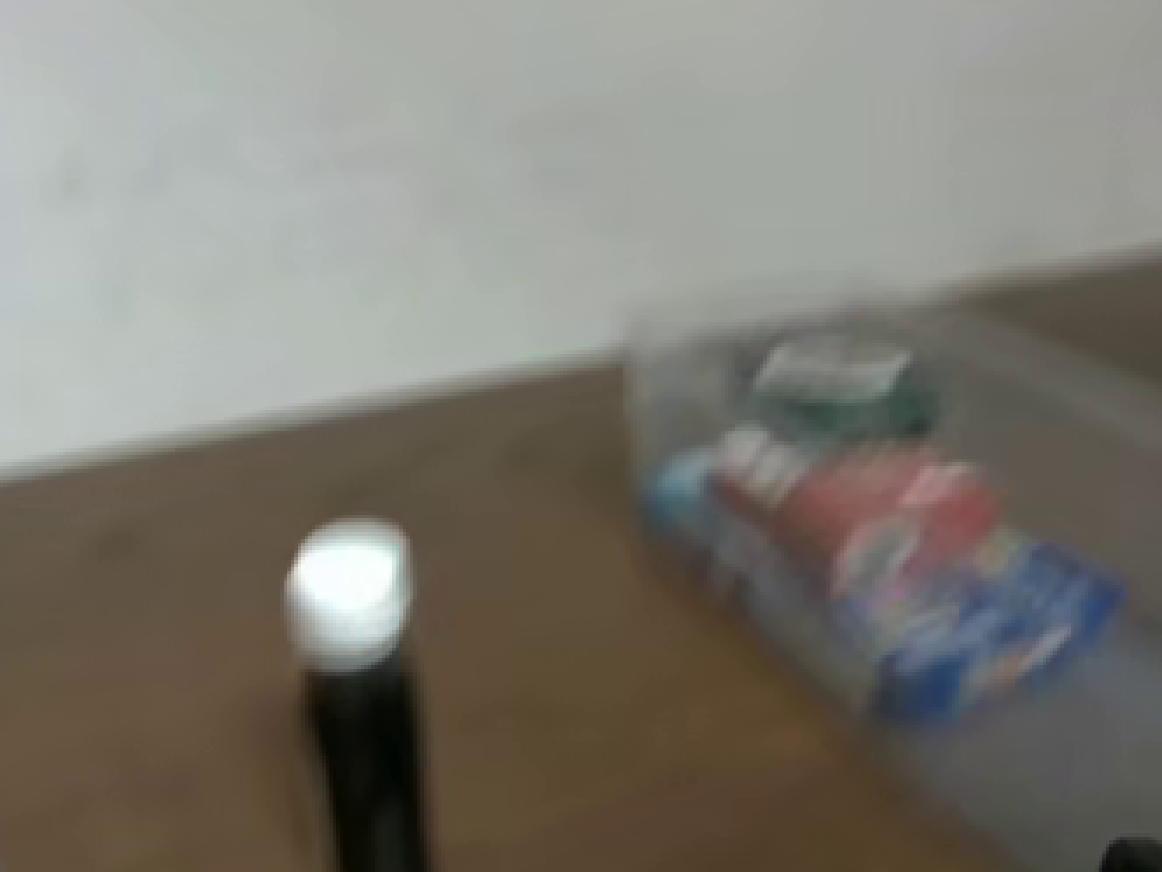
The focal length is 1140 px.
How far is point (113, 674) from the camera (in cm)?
44.7
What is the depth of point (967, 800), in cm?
35.4
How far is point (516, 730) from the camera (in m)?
0.41
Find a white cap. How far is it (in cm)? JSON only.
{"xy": [351, 565], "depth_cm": 30.3}
